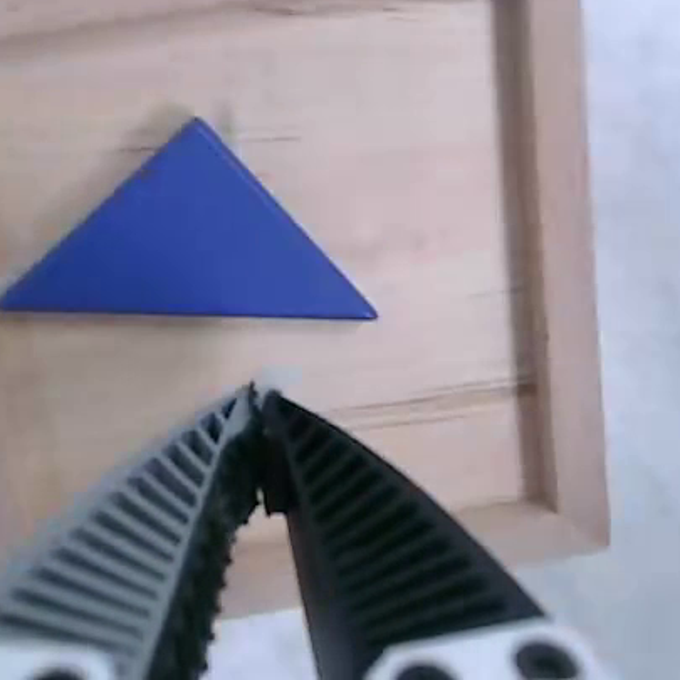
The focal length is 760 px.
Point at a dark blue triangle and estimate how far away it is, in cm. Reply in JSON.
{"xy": [188, 239], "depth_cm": 14.5}
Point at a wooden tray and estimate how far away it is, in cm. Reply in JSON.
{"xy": [387, 66], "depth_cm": 14.2}
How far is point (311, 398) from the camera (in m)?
0.156
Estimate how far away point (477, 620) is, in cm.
8.2
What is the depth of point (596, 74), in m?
0.146
